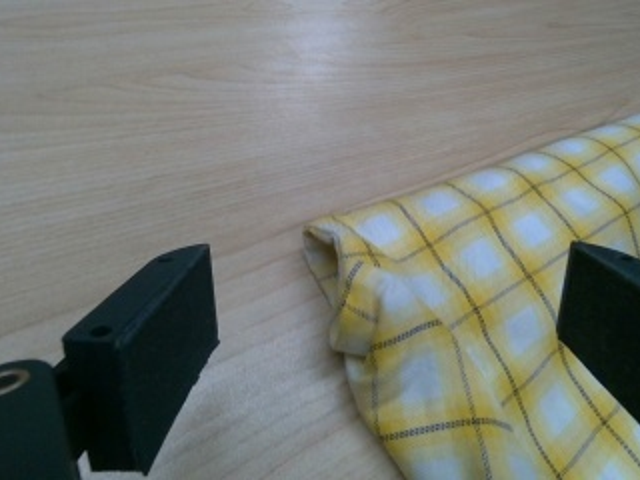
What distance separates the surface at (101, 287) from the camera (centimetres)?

15

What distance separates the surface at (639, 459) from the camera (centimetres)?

14

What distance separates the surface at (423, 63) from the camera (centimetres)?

27

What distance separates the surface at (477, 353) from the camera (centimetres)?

14

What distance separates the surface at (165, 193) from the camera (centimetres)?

18

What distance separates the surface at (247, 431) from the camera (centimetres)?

13

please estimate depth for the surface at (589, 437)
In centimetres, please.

14

